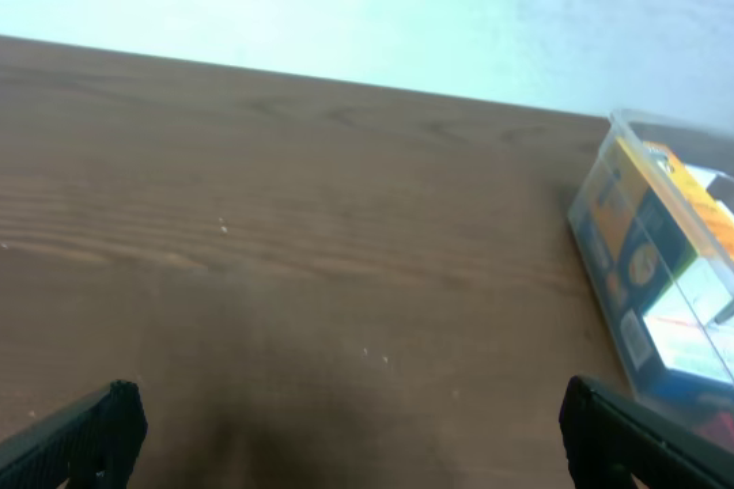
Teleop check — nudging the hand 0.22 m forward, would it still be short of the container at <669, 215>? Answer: No.
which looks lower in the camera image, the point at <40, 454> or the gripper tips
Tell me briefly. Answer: In the camera image, the point at <40, 454> appears lower than the gripper tips.
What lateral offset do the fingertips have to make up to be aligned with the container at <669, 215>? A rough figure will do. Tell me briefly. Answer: The off-center distance of the container at <669, 215> from the gripper centerline is 0.19 m right.
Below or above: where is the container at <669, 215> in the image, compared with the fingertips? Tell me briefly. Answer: The container at <669, 215> appears above the fingertips in the image.
